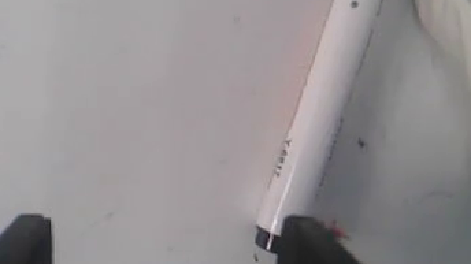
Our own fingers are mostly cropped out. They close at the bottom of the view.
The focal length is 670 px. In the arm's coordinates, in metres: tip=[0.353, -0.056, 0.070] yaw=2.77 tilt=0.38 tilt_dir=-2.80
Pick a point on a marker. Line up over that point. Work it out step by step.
Marker: pixel (341, 54)
Spot straight below the gripper: (98, 169)
Offset right in the picture ≈ 0.066 m
Offset up in the picture ≈ 0.031 m
Picture right, in the arm's axes = (cos(yaw), sin(yaw)) = (cos(2.77), sin(2.77)) = (-0.932, 0.363)
Picture up, in the arm's axes = (-sin(yaw), cos(yaw)) = (-0.363, -0.932)
Move = offset right × picture right + offset up × picture up = 0.066 × (-0.932, 0.363) + 0.031 × (-0.363, -0.932) = (-0.073, -0.005) m
Goal = tip + move = (0.353, -0.056) + (-0.073, -0.005) = (0.280, -0.061) m
Length of the move = √((-0.073)² + (-0.005)²) = 0.073 m
Lined up before the move (within 0.02 m)? 0.073 ≥ 0.02, so no
